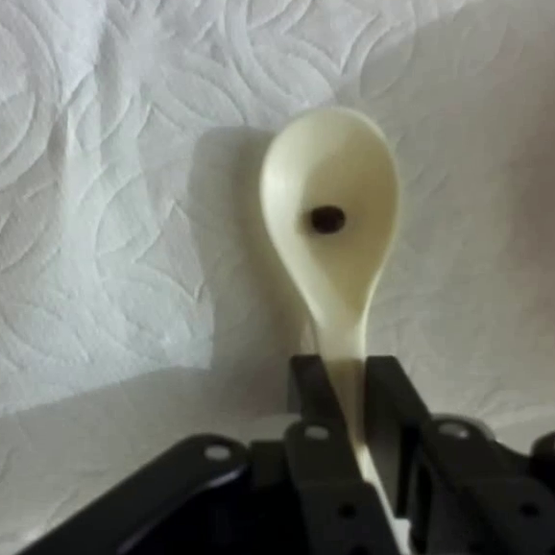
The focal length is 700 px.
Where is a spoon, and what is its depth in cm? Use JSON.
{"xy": [338, 278], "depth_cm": 17.0}
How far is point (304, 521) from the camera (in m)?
0.10
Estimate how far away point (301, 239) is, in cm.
17.3
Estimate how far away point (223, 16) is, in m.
0.19
